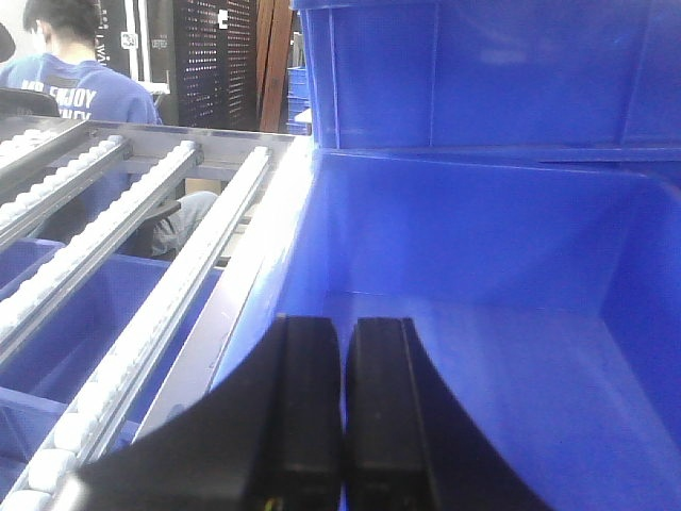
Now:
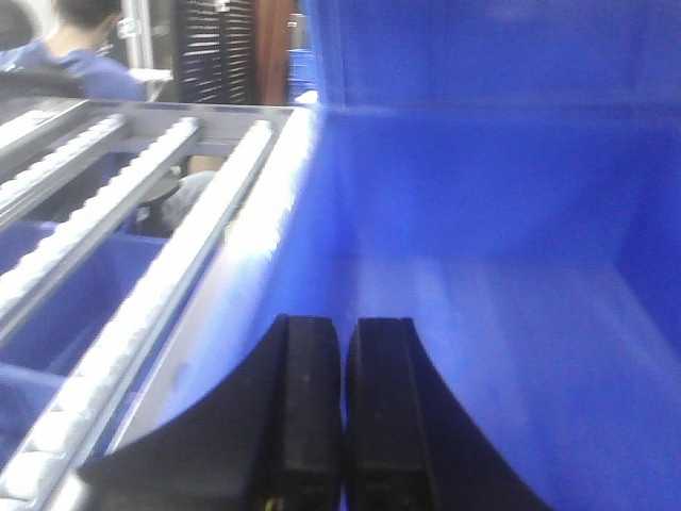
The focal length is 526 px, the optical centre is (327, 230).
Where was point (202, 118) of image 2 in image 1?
[201, 142]
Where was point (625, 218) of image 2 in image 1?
[612, 266]
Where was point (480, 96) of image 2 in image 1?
[473, 143]
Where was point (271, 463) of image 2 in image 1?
on the gripper
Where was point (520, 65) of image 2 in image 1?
[513, 116]
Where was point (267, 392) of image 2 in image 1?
on the gripper
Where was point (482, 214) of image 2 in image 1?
[473, 257]
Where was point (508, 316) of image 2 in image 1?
[495, 362]
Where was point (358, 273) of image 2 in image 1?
[349, 311]
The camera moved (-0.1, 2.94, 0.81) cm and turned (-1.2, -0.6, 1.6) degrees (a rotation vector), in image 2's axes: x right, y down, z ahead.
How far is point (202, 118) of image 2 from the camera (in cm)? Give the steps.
Match in image 1: (201, 142)
Lens distortion: small
With the camera's turn undone = (201, 142) rotated by (1.2, 0.6, -1.6) degrees = (204, 134)
Shift in y = 134 - 118 = 16 px
Pixels from centre = 134 - 230 = -96 px
Depth = (focal length · move down - pixels from centre · move ahead) / shift = (526 · 2.94 - (-96) · 0.81) / 16 = (1546.44 - (-77.76)) / 16 = 1624.2 / 16 = 101.5 cm
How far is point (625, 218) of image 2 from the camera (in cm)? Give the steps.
Match in image 1: (612, 266)
Lens distortion: small
With the camera's turn undone = (612, 266) rotated by (1.2, 0.6, -1.6) degrees = (620, 247)
Shift in y = 247 - 218 = 29 px
Pixels from centre = 247 - 230 = 17 px
Depth = (focal length · move down - pixels from centre · move ahead) / shift = (526 · 2.94 - 17 · 0.81) / 29 = (1546.44 - 13.77) / 29 = 1532.67 / 29 = 52.9 cm
